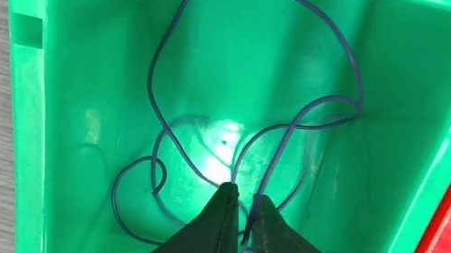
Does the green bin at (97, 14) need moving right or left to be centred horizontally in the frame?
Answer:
right
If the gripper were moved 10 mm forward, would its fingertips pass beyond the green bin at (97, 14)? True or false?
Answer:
False
